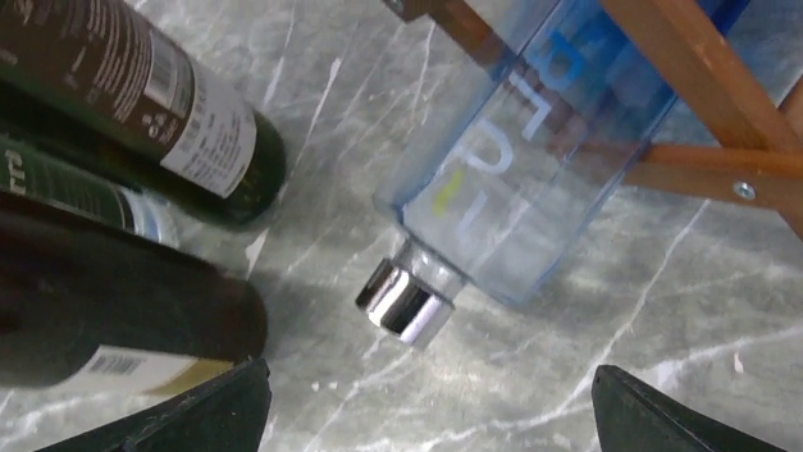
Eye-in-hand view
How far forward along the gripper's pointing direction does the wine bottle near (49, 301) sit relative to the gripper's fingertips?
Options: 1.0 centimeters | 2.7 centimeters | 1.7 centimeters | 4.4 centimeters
4.4 centimeters
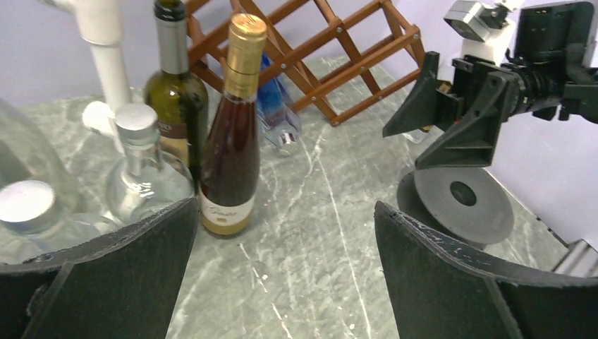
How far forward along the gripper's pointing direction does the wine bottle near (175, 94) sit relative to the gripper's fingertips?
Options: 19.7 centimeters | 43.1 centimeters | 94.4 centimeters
19.7 centimeters
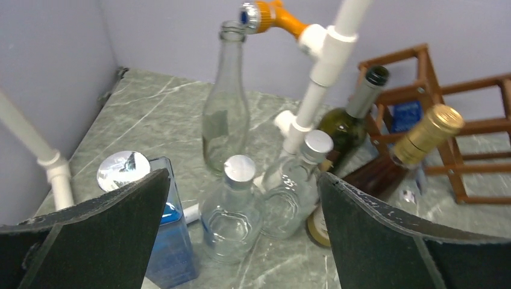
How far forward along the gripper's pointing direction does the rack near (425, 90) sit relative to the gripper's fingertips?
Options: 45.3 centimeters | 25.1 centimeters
25.1 centimeters
